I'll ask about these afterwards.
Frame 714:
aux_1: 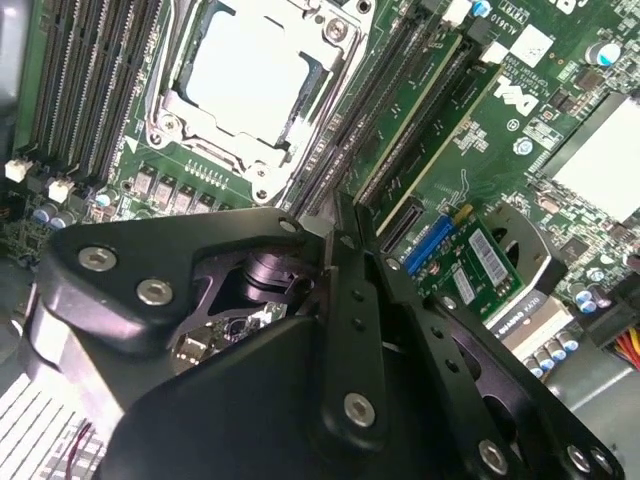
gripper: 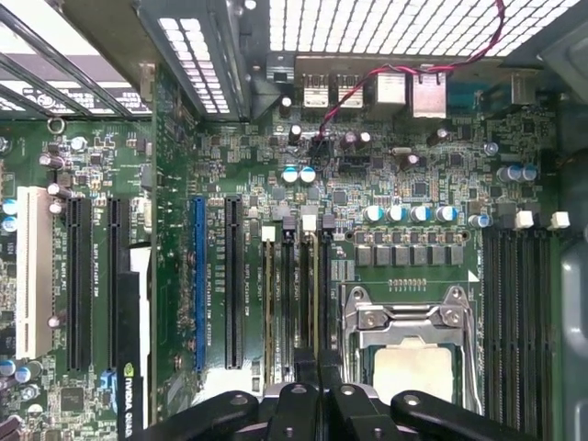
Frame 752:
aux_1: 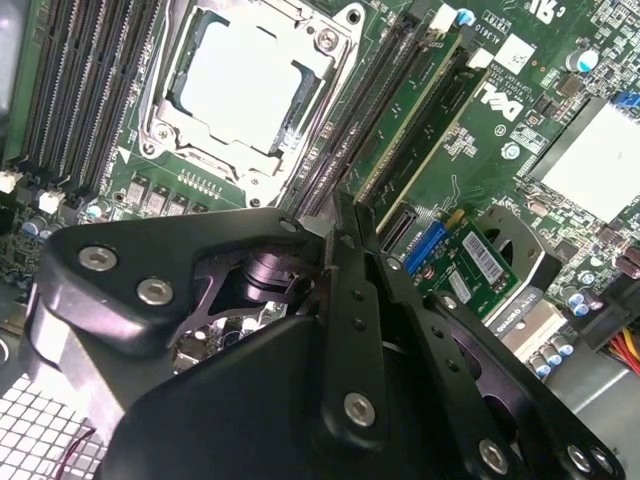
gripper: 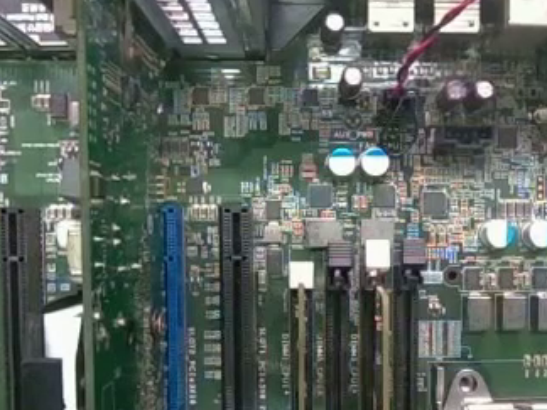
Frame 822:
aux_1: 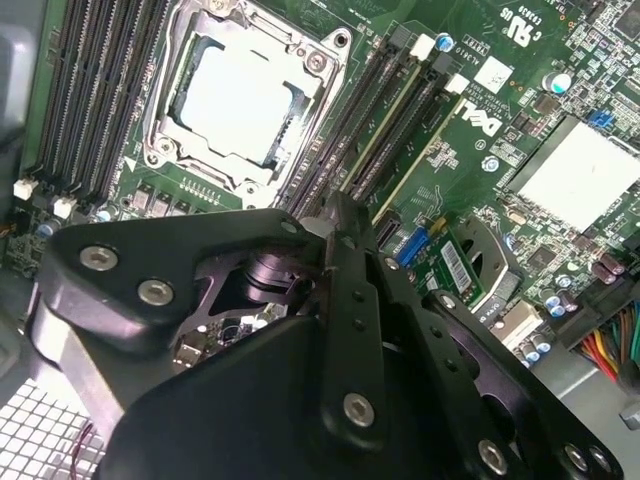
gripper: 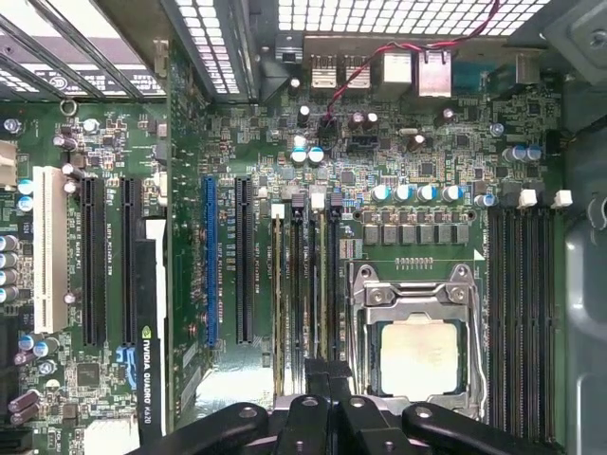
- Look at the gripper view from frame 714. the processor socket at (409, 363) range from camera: 0.196 meters
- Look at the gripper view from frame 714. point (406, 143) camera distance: 0.205 meters
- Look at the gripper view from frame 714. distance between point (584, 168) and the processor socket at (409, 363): 0.140 meters
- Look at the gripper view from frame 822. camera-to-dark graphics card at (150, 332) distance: 0.139 meters
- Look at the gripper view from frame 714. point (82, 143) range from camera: 0.195 meters
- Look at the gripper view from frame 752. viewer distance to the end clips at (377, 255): 0.177 meters
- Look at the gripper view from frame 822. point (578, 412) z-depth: 0.213 meters
